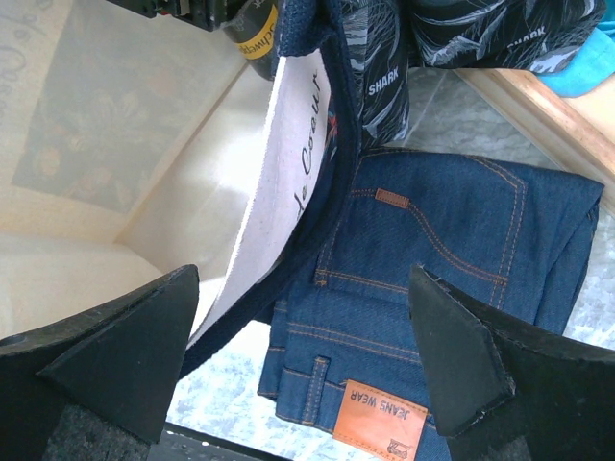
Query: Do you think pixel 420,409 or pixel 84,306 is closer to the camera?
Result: Pixel 84,306
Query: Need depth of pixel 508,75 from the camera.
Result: Around 300 mm
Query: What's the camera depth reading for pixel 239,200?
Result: Around 382 mm
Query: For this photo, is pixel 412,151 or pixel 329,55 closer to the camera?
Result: Pixel 329,55
